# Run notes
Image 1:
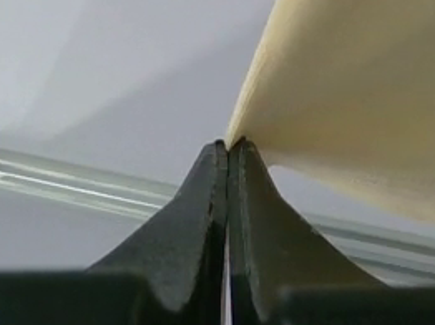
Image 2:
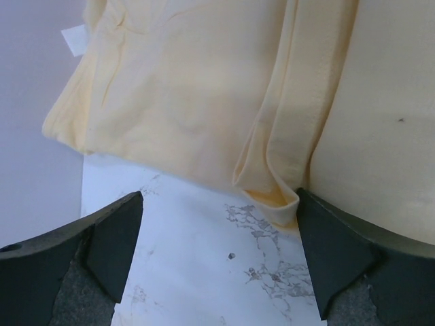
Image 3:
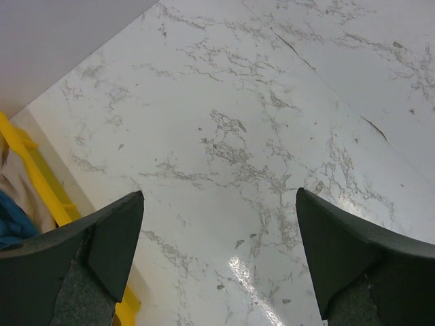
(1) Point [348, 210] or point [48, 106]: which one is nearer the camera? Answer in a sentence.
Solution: The nearer one is point [348, 210].
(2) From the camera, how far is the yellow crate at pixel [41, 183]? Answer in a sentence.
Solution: It's roughly 34.4 centimetres from the lens.
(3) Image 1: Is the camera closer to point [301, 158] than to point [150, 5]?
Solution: Yes.
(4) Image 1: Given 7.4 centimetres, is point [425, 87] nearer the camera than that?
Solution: No.
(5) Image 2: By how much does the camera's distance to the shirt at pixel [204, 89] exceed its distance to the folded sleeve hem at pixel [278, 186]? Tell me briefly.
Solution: Something like 3.5 centimetres.
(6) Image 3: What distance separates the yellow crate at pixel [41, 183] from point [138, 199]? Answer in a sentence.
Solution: I get 27.6 centimetres.
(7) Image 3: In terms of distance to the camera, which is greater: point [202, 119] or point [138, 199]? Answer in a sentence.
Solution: The farther one is point [202, 119].
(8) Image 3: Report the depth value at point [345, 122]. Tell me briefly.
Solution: 36.8 centimetres from the camera.
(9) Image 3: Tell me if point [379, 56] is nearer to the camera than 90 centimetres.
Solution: Yes.
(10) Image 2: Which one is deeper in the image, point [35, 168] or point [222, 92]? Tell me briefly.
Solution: Looks like point [35, 168].
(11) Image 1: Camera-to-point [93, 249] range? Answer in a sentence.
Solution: The camera is 61.7 centimetres from point [93, 249].
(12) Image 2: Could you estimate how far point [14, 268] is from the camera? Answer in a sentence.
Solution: The camera is 5.8 centimetres from point [14, 268].
